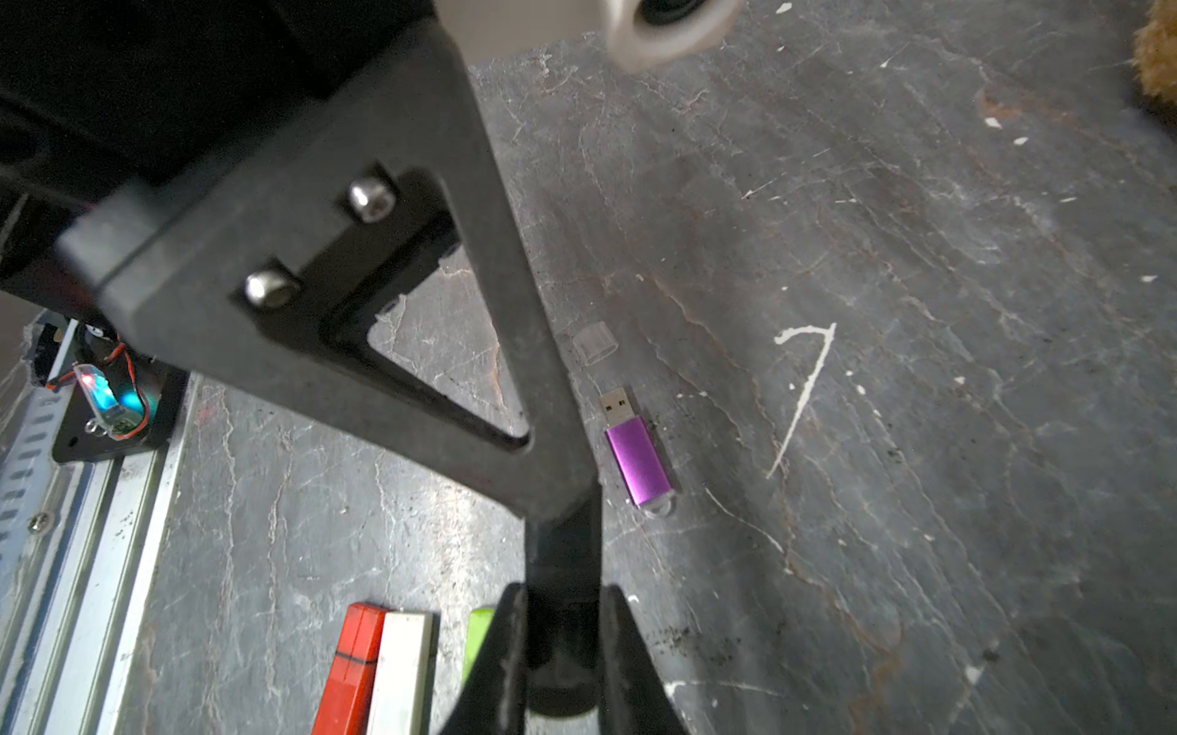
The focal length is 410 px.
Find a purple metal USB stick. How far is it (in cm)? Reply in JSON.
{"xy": [627, 432], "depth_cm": 17.2}
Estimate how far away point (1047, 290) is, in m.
0.165
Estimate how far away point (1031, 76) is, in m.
0.199
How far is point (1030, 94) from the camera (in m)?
0.196
